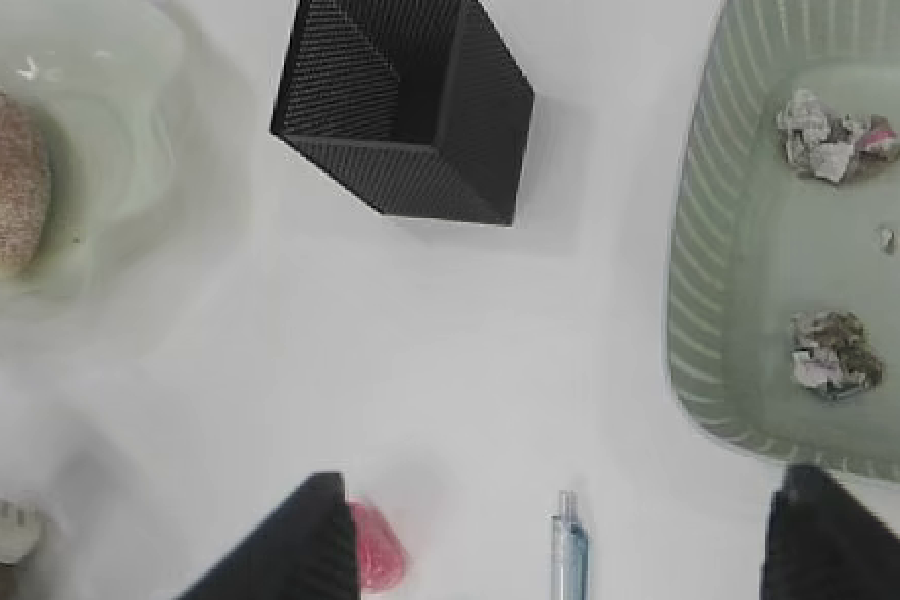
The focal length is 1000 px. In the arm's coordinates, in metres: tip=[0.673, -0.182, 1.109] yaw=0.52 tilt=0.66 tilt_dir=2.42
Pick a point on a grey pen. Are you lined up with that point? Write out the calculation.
Grey pen: pixel (568, 531)
Going straight down, the gripper lands at: (728, 479)
Offset right in the picture: about -0.070 m
Offset up in the picture: about -0.021 m
Picture right, in the arm's axes = (cos(yaw), sin(yaw)) = (cos(0.52), sin(0.52)) = (0.868, 0.497)
Picture up, in the arm's axes = (-sin(yaw), cos(yaw)) = (-0.497, 0.868)
Move = offset right * picture right + offset up * picture up = -0.070 * (0.868, 0.497) + (-0.021) * (-0.497, 0.868) = (-0.050, -0.053) m
Goal = tip + move = (0.673, -0.182) + (-0.050, -0.053) = (0.623, -0.235) m
Length of the move = sqrt((-0.050)^2 + (-0.053)^2) = 0.073 m
Lined up (within 0.02 m)? 0.073 >= 0.02, so no
